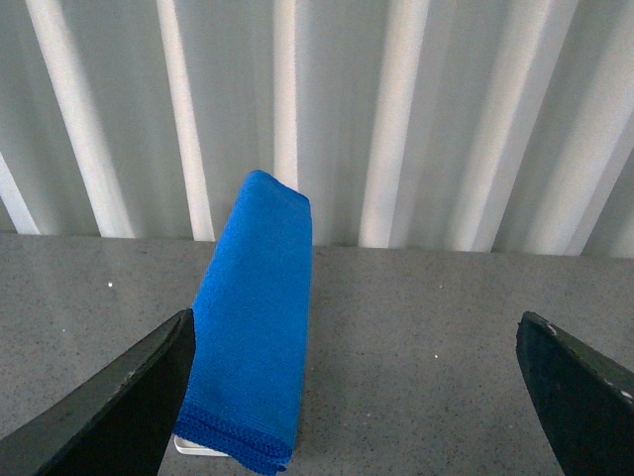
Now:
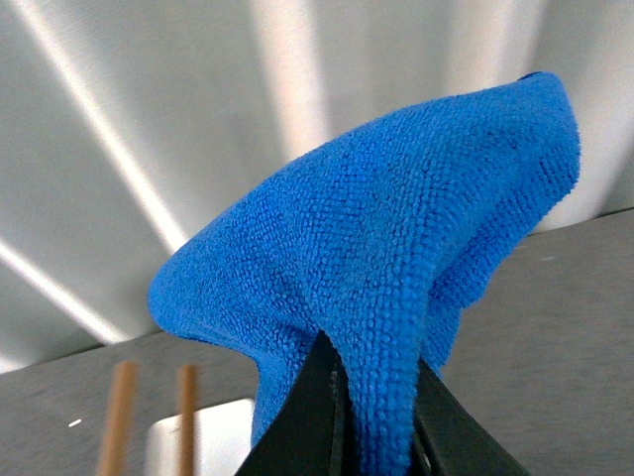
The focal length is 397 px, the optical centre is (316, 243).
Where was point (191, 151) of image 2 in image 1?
[316, 98]
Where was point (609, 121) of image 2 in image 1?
[574, 163]
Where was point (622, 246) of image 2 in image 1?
[580, 267]
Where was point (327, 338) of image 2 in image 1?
on the gripper
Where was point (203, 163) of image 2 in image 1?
[319, 109]
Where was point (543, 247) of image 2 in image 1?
[523, 256]
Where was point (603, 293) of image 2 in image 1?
[560, 286]
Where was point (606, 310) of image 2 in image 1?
[560, 294]
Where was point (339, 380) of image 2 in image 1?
on the gripper
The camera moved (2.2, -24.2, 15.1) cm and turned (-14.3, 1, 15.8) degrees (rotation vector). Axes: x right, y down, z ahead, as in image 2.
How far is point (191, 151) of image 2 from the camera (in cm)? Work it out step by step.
Same point in image 1: (316, 98)
Lens distortion: small
Corrected for the turn = (316, 98) rotated by (14.3, -1, -15.8) degrees = (249, -20)
Shift in y = -20 - 151 = -171 px
Pixels from centre = -20 - 243 = -263 px
Depth = (focal length * move down - pixels from centre * move ahead) / shift = (397 * (-24.2) - (-263) * 15.1) / (-171) = (-9607.4 - (-3971.3)) / (-171) = -5636.1 / (-171) = 33.0 cm
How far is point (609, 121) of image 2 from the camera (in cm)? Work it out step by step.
Same point in image 1: (574, 163)
Lens distortion: small
Corrected for the turn = (574, 163) rotated by (14.3, -1, -15.8) degrees = (543, -22)
Shift in y = -22 - 121 = -143 px
Pixels from centre = -22 - 243 = -265 px
Depth = (focal length * move down - pixels from centre * move ahead) / shift = (397 * (-24.2) - (-265) * 15.1) / (-143) = (-9607.4 - (-4001.5)) / (-143) = -5605.9 / (-143) = 39.2 cm
